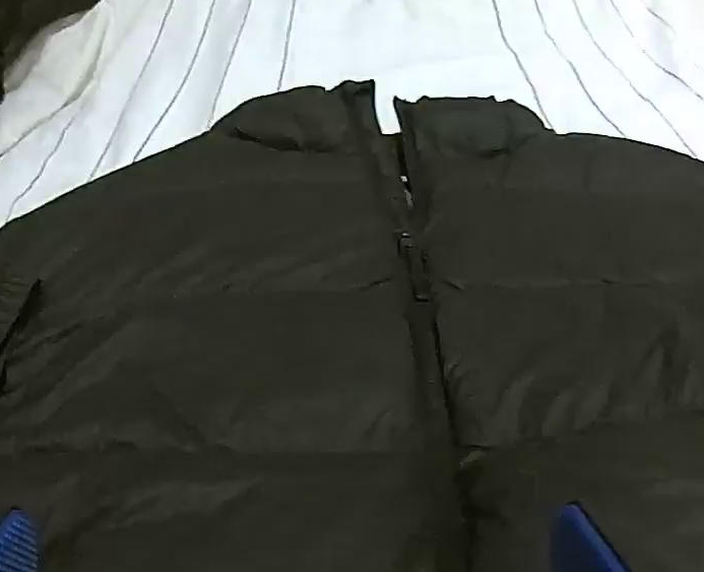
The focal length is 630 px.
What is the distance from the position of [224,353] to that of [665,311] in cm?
20.0

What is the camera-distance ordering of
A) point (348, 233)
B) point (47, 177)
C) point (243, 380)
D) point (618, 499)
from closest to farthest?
point (618, 499), point (243, 380), point (348, 233), point (47, 177)

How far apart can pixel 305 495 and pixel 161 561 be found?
5.3 cm

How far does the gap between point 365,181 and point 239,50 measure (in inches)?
12.56

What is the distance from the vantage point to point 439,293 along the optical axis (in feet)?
0.968

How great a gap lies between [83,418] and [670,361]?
24.0 cm

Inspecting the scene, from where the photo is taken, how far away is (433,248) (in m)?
0.321

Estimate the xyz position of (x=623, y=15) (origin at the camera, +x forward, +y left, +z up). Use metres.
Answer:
(0.625, -0.315, 0.312)

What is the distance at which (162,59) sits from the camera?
1.983 ft

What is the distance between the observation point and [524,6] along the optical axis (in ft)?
2.107

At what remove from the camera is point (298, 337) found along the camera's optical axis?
26.6 cm

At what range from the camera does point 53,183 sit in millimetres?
470

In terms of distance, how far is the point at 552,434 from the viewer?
0.722 ft

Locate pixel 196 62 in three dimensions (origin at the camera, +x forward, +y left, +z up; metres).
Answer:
(0.592, 0.152, 0.228)

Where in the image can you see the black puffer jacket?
(289, 367)

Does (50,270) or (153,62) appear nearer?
(50,270)

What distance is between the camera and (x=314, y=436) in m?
0.224

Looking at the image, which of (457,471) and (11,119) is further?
(11,119)

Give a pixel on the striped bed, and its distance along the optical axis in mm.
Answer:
[390, 11], 645 mm
